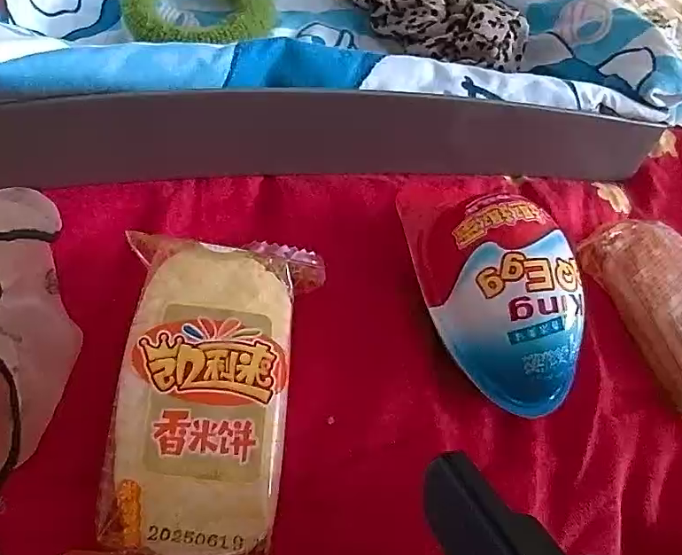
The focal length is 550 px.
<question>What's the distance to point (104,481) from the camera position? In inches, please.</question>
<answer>4.1 inches</answer>
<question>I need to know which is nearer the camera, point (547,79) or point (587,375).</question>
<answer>point (587,375)</answer>
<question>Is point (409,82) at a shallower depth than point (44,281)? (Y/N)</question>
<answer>N</answer>
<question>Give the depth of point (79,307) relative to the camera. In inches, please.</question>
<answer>5.6 inches</answer>
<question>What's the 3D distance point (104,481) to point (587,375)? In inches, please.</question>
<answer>5.7 inches</answer>
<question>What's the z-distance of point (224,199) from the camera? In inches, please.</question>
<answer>7.1 inches</answer>
